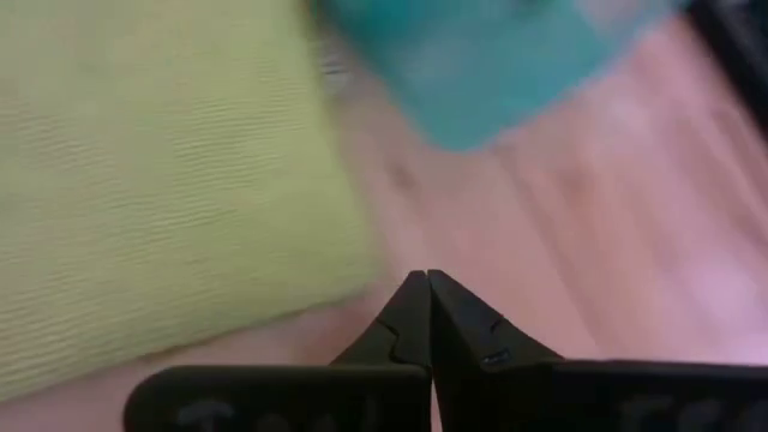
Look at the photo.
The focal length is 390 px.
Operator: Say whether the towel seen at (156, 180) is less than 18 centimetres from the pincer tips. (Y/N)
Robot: Y
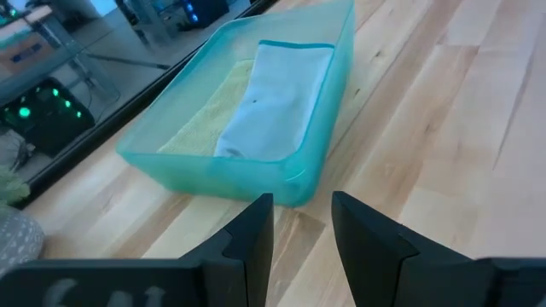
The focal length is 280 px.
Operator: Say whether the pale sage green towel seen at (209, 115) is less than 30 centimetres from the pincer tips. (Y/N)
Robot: Y
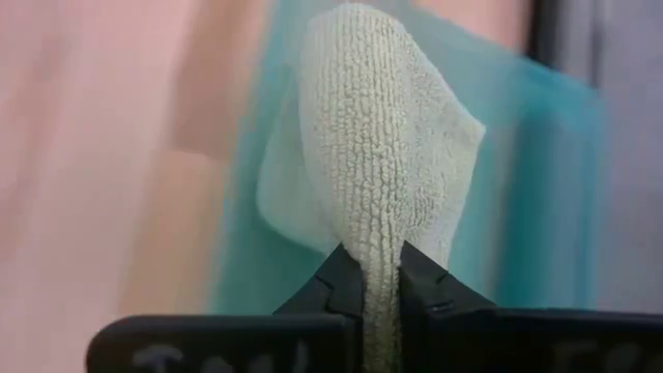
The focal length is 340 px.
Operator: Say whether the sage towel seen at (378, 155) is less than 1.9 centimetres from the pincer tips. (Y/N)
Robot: N
